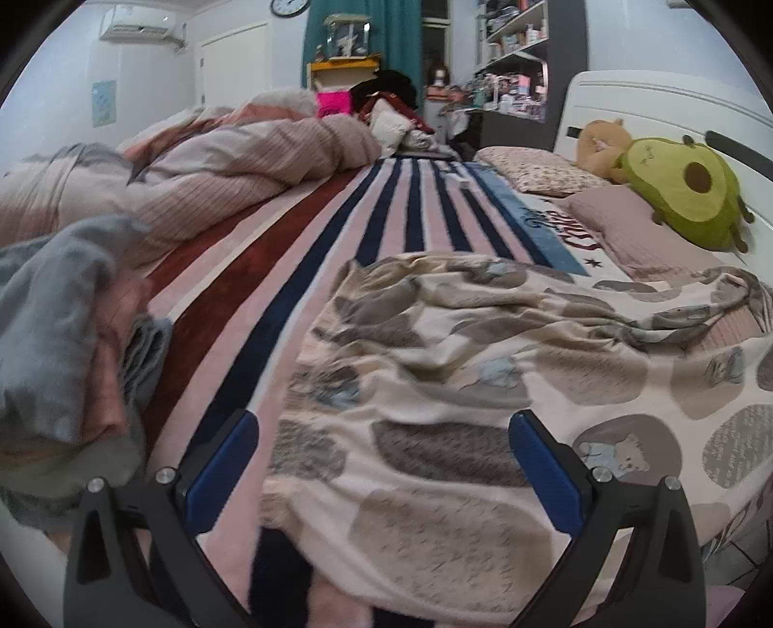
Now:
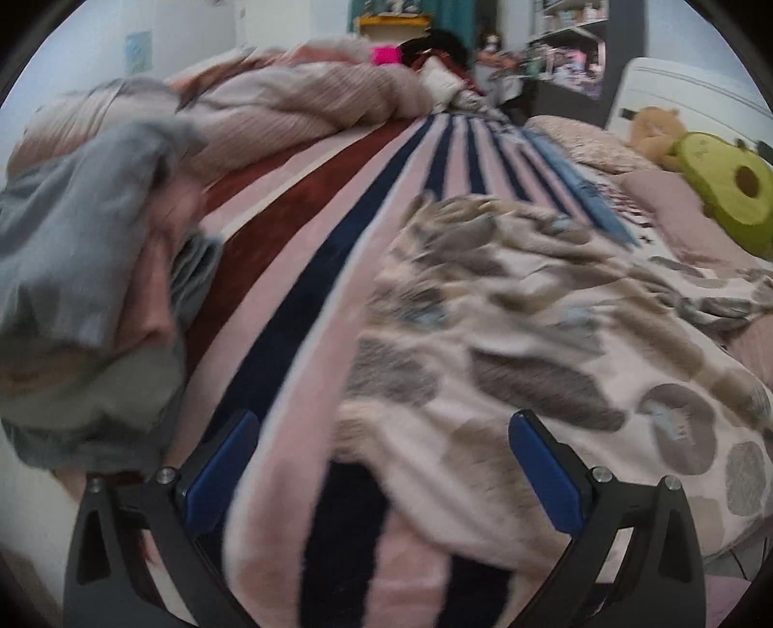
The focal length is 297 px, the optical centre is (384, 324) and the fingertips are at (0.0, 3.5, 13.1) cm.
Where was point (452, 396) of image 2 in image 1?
[358, 470]
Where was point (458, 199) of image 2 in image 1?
[388, 261]
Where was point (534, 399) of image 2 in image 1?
[445, 465]
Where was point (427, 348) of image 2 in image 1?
[336, 428]
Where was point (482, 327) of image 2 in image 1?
[394, 400]
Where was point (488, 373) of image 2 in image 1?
[398, 444]
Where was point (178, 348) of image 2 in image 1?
[136, 432]
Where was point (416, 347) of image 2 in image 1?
[326, 428]
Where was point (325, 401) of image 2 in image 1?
[255, 476]
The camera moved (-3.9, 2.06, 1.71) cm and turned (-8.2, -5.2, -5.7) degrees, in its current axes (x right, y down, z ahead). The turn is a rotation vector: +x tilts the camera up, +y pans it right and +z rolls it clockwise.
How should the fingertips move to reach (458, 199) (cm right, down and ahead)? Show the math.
Match in image 1: (388, 261)
Lens distortion: too large to triangulate
Estimated depth ≈ 28.6 cm
Right of the camera ≈ 7.9 cm
Down from the camera ≈ -13.2 cm
From the fingertips = (right, down, depth) − fingertips = (7.9, -13.2, 28.6) − (0.0, 3.5, 13.1) = (7.9, -16.7, 15.5) cm
Between the fingers? no
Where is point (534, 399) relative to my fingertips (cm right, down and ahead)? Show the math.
Match in image 1: (445, 465)
Lens distortion: too large to triangulate
Estimated depth ≈ 14.0 cm
Right of the camera ≈ 8.0 cm
Down from the camera ≈ 4.0 cm
From the fingertips = (right, down, depth) − fingertips = (8.0, 4.0, 14.0) − (0.0, 3.5, 13.1) = (8.0, 0.5, 0.9) cm
Between the fingers? no
